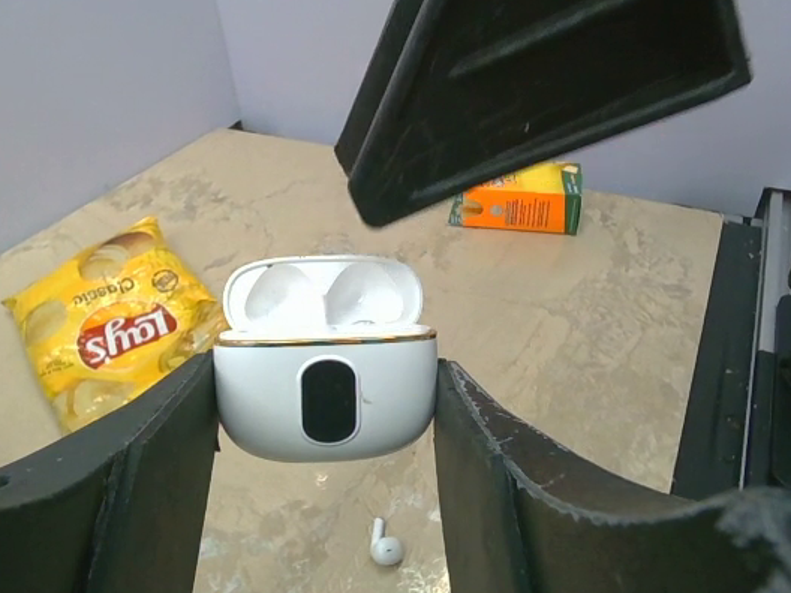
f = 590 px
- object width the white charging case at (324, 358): 0.051m.
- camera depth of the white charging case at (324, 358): 0.129m.
